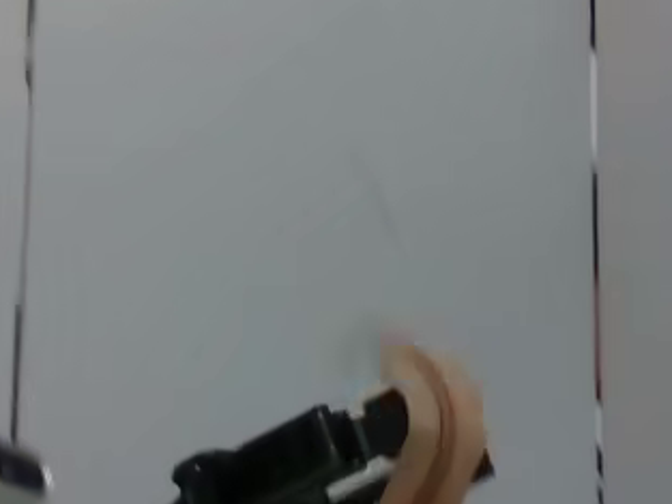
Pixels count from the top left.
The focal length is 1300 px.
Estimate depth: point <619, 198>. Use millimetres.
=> The camera is 924 millimetres from point <619, 198>.
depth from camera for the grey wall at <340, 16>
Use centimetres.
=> It's 89.2 centimetres away.
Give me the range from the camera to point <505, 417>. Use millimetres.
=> 905 millimetres or so.
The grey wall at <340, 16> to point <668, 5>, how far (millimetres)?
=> Roughly 229 millimetres in a straight line.
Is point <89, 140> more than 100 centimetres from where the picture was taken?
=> no
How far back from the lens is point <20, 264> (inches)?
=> The depth is 32.1 inches.
